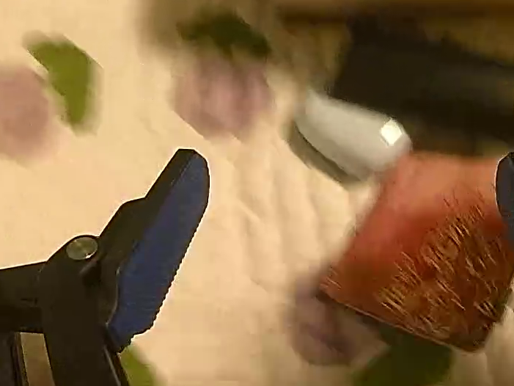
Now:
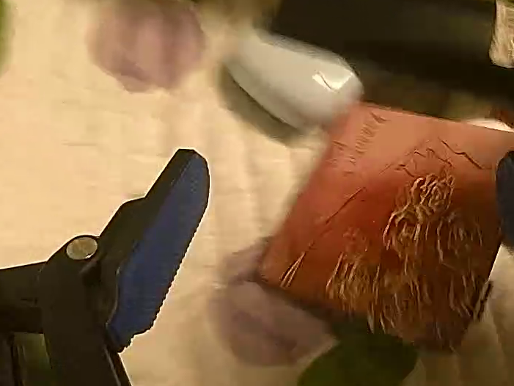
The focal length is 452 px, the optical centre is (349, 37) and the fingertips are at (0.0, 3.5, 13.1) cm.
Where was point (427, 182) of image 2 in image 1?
[462, 211]
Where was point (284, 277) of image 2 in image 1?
[344, 294]
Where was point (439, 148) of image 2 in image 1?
[473, 183]
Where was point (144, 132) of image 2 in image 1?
[223, 177]
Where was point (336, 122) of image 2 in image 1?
[388, 170]
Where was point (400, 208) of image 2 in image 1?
[440, 233]
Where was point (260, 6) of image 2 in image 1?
[320, 70]
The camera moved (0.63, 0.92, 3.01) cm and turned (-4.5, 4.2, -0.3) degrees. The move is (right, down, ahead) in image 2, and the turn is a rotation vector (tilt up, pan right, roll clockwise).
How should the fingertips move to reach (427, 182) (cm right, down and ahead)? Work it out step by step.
In image 1: (462, 211)
Lens distortion: too large to triangulate
Depth ≈ 12.7 cm
Right of the camera ≈ 2.3 cm
Down from the camera ≈ 4.3 cm
Offset = (right, down, depth) - fingertips = (2.3, 4.3, 12.7) - (0.0, 3.5, 13.1) = (2.3, 0.8, -0.4) cm
Between the fingers? maybe
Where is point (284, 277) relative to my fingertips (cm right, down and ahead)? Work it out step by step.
In image 1: (344, 294)
Lens distortion: too large to triangulate
Depth ≈ 11.8 cm
Right of the camera ≈ -1.9 cm
Down from the camera ≈ 7.0 cm
Offset = (right, down, depth) - fingertips = (-1.9, 7.0, 11.8) - (0.0, 3.5, 13.1) = (-1.9, 3.5, -1.3) cm
Between the fingers? no
